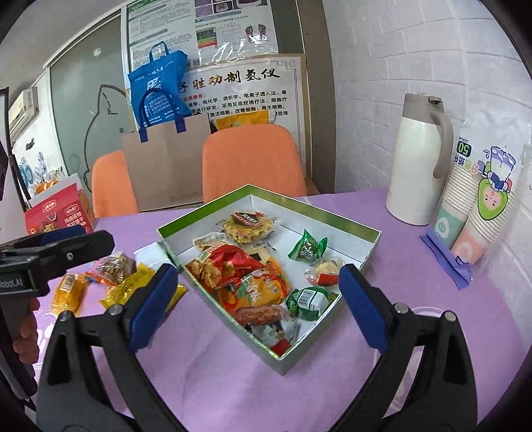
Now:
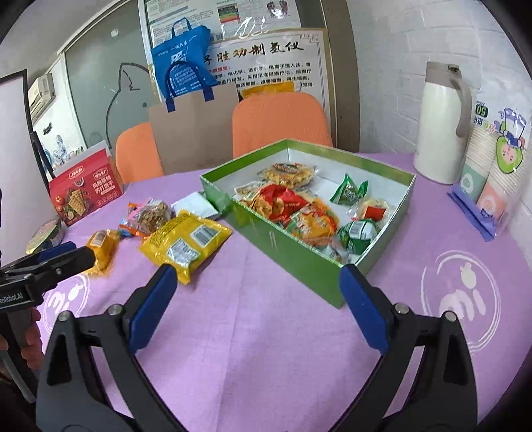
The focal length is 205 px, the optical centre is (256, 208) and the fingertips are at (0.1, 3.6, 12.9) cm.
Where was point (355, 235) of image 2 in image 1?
[304, 305]
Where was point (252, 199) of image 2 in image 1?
[203, 262]
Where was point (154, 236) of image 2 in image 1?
[115, 290]
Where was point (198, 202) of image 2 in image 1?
[156, 255]
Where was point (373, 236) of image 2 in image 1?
[322, 309]
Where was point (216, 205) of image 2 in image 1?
[173, 259]
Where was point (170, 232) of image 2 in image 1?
[127, 290]
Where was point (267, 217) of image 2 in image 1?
[215, 283]
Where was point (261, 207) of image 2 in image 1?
[209, 274]
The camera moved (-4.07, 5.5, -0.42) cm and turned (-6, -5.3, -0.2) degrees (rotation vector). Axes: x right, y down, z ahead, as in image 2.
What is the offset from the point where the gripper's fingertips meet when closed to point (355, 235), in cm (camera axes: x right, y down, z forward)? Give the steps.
In image 1: (304, 305)
Lens distortion: too large to triangulate
Depth by eye ≈ 21.0 cm
Right of the camera ≈ 11.2 cm
Down from the camera ≈ 3.0 cm
Offset = (right, down, depth) − fingertips = (11.2, 3.0, 21.0) − (0.1, 3.6, 12.9) = (11.1, -0.6, 8.1) cm
Between the fingers? no
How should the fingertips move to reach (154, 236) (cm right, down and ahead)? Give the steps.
In image 1: (115, 290)
Lens distortion: too large to triangulate
Depth by eye ≈ 24.8 cm
Right of the camera ≈ -13.6 cm
Down from the camera ≈ 3.7 cm
Offset = (right, down, depth) − fingertips = (-13.6, 3.7, 24.8) − (0.1, 3.6, 12.9) = (-13.7, 0.1, 11.9) cm
Between the fingers? no
